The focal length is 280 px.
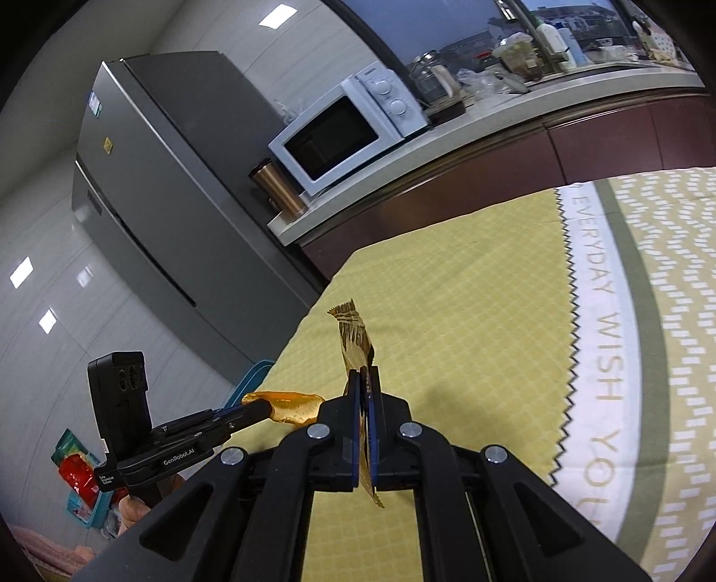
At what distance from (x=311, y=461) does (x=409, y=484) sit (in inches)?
1.10

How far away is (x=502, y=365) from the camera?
173mm

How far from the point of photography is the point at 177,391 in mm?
1167

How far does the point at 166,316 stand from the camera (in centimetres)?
111.1

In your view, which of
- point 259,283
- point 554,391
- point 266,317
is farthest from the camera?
point 266,317

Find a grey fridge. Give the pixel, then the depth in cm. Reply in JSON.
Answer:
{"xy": [170, 188], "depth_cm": 59.0}

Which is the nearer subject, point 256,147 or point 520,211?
point 520,211

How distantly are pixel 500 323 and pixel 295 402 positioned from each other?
17.9 cm

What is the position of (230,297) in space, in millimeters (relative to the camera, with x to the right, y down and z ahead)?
(-440, -41, 858)

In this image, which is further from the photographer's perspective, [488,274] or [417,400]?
[488,274]

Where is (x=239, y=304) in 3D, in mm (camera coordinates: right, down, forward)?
(-412, -17, 873)

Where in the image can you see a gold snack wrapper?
(356, 336)

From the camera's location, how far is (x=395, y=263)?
0.377 meters

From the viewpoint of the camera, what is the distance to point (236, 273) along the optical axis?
773 millimetres

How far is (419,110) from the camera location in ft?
2.002

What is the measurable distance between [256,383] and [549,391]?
21.86 inches

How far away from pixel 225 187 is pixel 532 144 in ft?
2.543

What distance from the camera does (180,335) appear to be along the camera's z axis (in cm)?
120.3

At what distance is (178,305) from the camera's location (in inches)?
39.42
